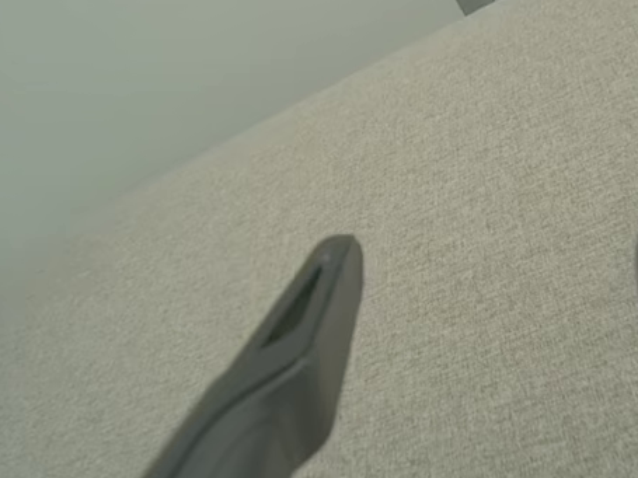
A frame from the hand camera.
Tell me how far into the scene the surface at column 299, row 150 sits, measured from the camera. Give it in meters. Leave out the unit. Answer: 0.430
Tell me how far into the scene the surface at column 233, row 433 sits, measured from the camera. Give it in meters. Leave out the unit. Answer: 0.077
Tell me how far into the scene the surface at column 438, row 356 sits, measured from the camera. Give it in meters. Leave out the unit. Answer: 0.244
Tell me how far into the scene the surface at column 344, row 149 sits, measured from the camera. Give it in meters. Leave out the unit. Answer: 0.394
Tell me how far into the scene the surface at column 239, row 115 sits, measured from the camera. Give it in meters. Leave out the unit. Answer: 0.877
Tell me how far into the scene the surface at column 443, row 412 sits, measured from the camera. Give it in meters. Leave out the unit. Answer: 0.228
